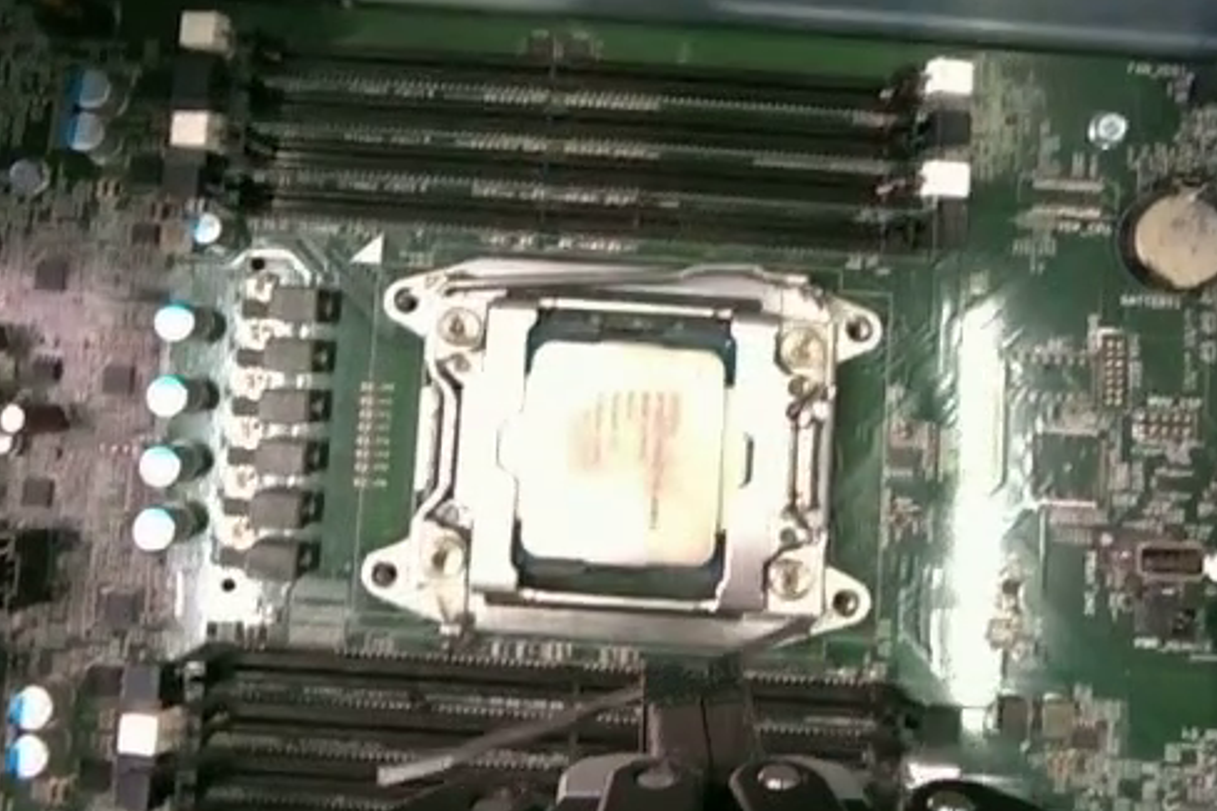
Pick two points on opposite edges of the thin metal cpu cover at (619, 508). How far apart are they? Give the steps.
Actual size ≈ 7.6 cm
Edges: (613, 642), (631, 266)
Size in pixels = √((631 − 613)² + (642 − 266)²) = 376 px
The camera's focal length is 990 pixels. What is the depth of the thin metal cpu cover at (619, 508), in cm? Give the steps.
Depth = focal length × actual size ÷ size in pixels = 990 × 7.6 ÷ 376 = 20.0 cm
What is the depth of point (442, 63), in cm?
20.7
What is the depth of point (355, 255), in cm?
20.6
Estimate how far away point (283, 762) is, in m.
0.194
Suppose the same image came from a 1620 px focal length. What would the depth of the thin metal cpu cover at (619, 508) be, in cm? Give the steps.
Depth = focal length × actual size ÷ size in pixels = 1620 × 7.6 ÷ 376 = 32.7 cm
